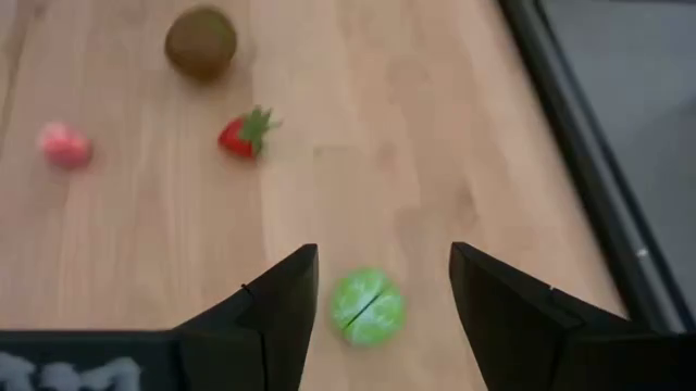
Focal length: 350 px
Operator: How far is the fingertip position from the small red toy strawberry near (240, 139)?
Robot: Estimated at 198 millimetres.
